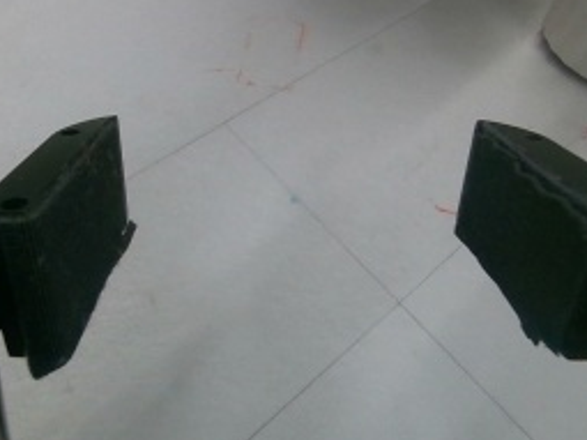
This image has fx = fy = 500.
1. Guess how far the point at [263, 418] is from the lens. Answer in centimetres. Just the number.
14
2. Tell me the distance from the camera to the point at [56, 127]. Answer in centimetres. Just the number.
18
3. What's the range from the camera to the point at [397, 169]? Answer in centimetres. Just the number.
19
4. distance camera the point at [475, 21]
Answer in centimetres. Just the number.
24
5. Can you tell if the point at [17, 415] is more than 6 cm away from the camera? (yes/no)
yes
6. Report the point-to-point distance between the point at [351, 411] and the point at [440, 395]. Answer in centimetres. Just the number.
3
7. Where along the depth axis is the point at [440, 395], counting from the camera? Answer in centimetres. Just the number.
15
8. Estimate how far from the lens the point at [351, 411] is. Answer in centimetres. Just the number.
15
